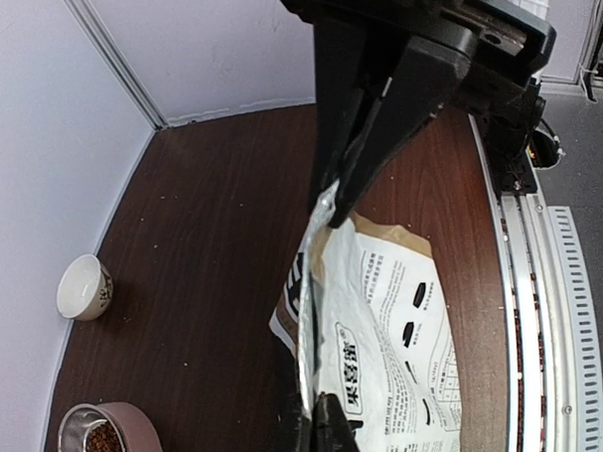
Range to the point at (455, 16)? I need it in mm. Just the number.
86
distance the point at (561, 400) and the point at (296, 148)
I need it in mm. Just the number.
556
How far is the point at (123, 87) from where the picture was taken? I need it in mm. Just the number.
692
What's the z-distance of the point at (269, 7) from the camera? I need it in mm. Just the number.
533
